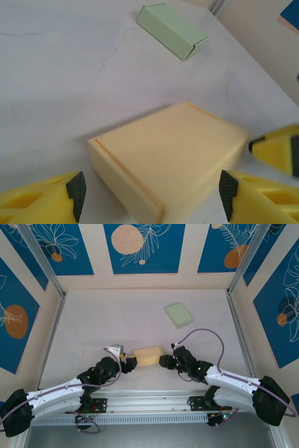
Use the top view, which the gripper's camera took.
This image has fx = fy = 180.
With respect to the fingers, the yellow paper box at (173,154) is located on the right.
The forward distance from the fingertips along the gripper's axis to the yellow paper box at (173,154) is 6.3 cm.
